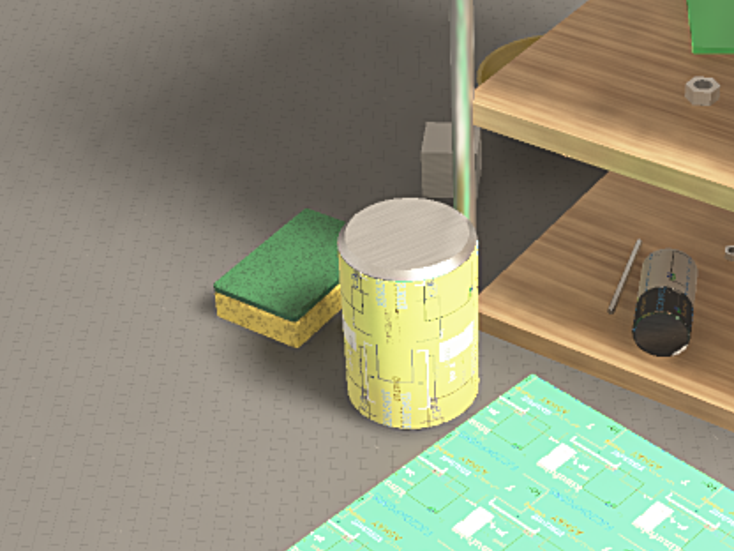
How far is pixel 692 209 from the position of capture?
1038 millimetres

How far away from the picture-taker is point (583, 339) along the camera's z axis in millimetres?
938

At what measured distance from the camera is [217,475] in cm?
88.5

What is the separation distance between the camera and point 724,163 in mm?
822

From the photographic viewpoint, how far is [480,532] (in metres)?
0.81

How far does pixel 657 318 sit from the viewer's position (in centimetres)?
90.7

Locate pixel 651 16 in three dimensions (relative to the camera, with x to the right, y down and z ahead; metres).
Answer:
(0.167, -0.152, 0.950)

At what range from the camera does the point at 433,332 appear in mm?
861

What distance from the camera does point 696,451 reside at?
879 millimetres

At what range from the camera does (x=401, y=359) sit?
2.855ft
